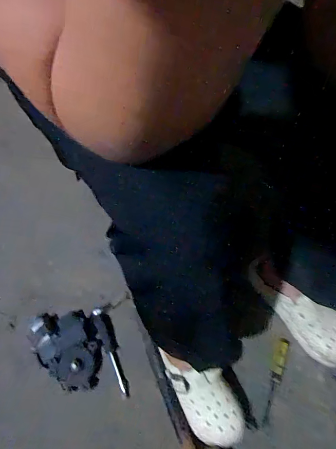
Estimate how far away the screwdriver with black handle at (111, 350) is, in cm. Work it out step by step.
Edge pixels: (104, 305), (124, 396)
Real span across the view ≈ 19.6 cm
Apparent span = √((124 - 104)² + (396 - 305)²) = 93 px
Focal length ≈ 300 px
Depth = focal length · real span / apparent span = 300 · 19.6 / 93 = 63.2 cm
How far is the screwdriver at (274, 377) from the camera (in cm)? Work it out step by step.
Edge pixels: (283, 338), (265, 426)
Real span across the view ≈ 18.2 cm
Apparent span = √((283 - 265)² + (426 - 338)²) = 90 px
Depth = focal length · real span / apparent span = 300 · 18.2 / 90 = 60.7 cm
